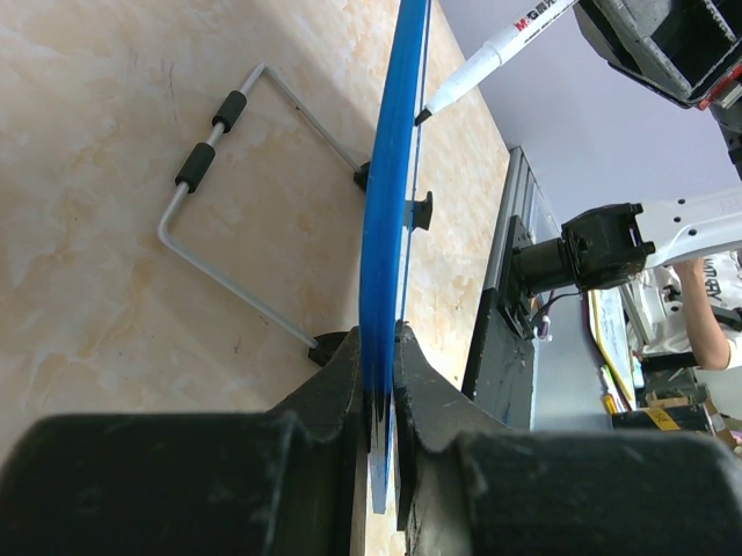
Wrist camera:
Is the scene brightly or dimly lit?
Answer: The scene is brightly lit, with some soft shadows on the table.
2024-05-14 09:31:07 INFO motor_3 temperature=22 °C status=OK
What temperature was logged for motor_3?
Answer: 22 °C
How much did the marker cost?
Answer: The photo can't show what the marker cost.
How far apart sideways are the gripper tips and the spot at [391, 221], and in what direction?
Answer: For the spot at [391, 221]: 2 millimeters right.
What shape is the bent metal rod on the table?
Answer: Roughly a U shape
